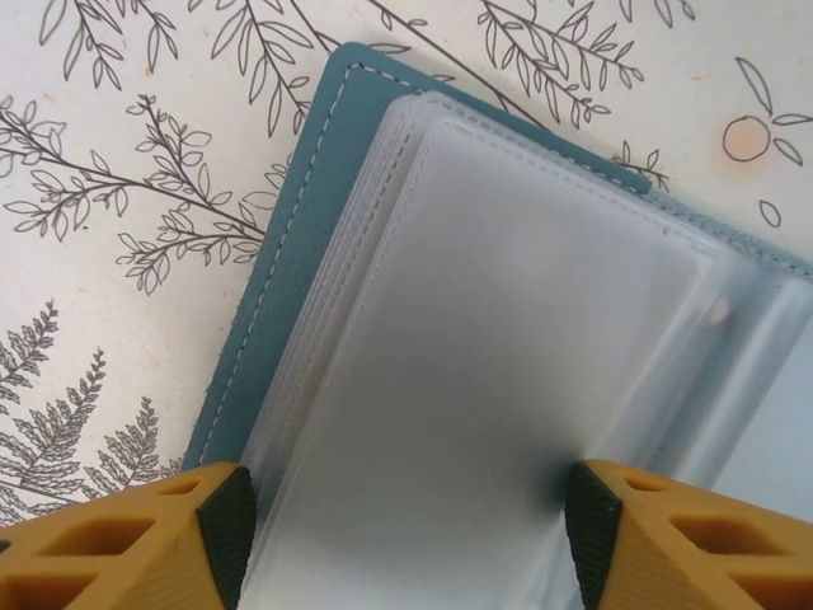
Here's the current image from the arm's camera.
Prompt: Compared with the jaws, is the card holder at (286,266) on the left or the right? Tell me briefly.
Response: Left, no doubt.

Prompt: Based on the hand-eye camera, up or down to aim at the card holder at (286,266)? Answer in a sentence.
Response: Move the hand up.

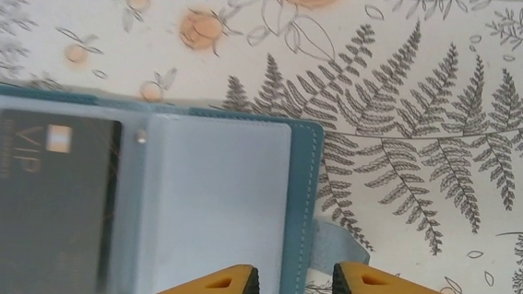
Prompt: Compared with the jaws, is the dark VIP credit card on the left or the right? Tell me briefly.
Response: Left, no doubt.

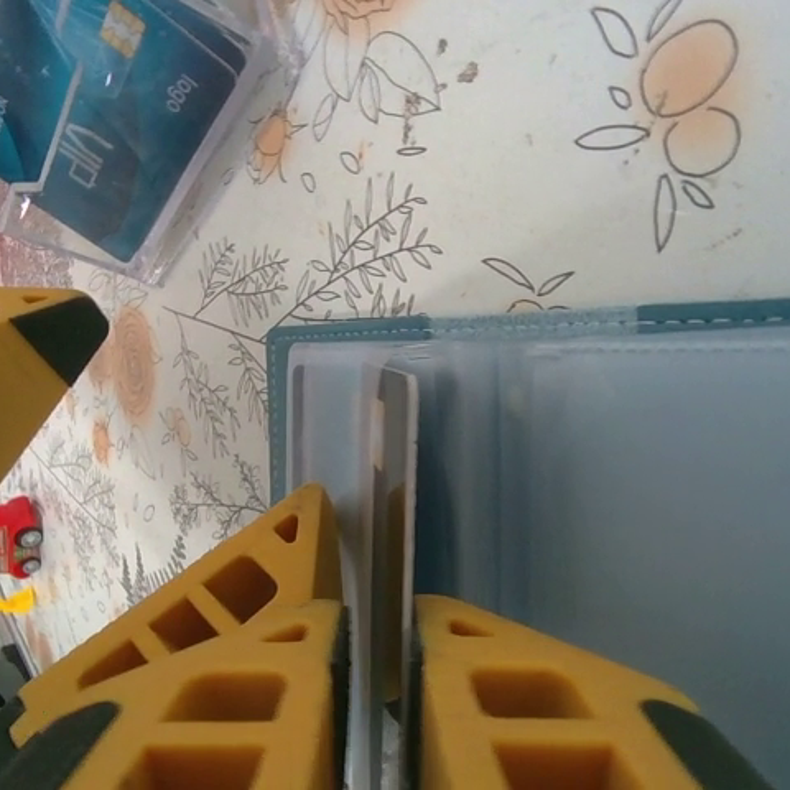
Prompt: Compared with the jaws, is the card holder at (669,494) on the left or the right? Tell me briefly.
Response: Right, no doubt.

